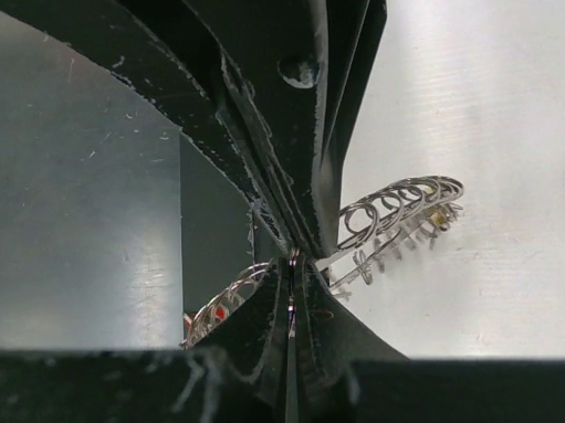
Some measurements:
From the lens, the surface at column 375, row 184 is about 37 centimeters away.
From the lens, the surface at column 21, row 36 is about 50 centimeters away.
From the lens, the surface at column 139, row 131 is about 44 centimeters away.
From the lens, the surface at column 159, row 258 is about 42 centimeters away.
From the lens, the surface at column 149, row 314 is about 42 centimeters away.
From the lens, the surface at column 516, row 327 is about 33 centimeters away.
